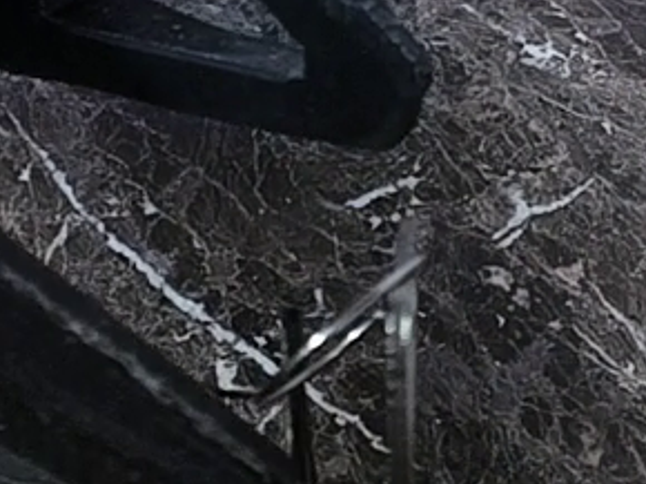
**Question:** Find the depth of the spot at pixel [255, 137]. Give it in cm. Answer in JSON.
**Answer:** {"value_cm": 39.0}

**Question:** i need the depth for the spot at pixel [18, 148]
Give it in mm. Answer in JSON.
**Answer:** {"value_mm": 382}

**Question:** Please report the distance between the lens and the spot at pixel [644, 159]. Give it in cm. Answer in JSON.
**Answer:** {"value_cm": 38.5}

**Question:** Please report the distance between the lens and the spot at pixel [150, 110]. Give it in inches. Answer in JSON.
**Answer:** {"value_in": 15.7}

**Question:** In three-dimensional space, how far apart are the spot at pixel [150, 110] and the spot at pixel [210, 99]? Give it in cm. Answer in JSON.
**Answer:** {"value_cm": 30.5}

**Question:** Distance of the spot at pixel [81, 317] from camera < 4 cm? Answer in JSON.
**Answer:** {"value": false}

